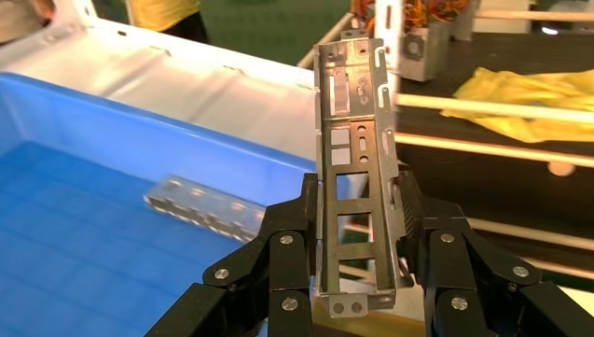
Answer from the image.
The actual distance between pixel (167, 86) and pixel (293, 146) is close to 20.8 cm.
The depth at pixel (518, 196) is 128.5 cm.
Looking through the camera, pixel (484, 186) is about 133.3 cm away.
From where the picture was taken, pixel (37, 182) is about 40.1 cm away.
Measured from the camera, pixel (3, 124) is 42.4 cm away.
Pixel (167, 86) lies at roughly 56.2 cm from the camera.
